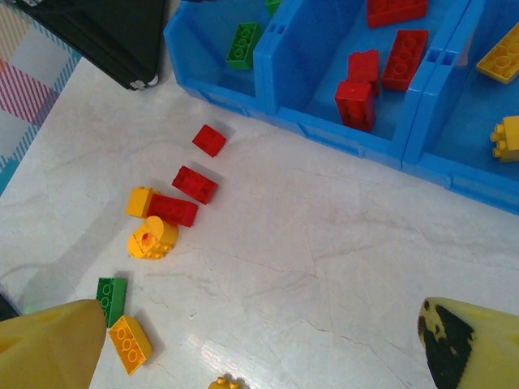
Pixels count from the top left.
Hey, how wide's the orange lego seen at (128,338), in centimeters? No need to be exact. Roughly 4 cm.
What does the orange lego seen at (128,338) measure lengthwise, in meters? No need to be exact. My estimate is 0.06 m.
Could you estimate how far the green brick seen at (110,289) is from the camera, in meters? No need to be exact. Estimated at 0.42 m.
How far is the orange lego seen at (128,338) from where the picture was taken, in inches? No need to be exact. 15 in from the camera.
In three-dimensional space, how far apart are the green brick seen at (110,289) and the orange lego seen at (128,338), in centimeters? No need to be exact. Approximately 7 cm.
